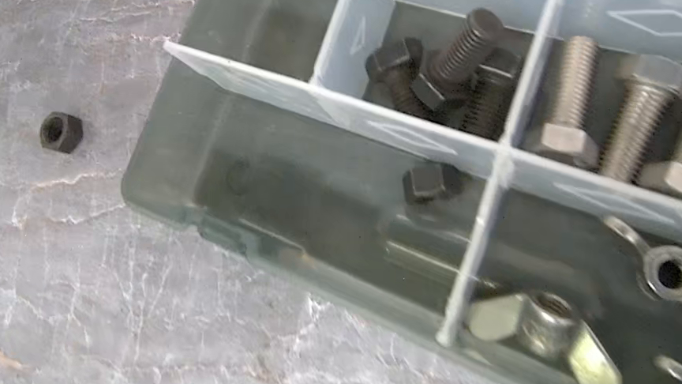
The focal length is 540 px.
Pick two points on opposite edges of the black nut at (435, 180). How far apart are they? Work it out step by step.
Real span: about 2.6 cm
Endpoints: (403, 187), (461, 175)
Span in pixels = sqrt((461 - 403)^2 + (187 - 175)^2) = 59 px
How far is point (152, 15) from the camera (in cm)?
31.7
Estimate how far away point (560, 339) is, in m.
0.19
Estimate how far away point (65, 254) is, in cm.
29.7
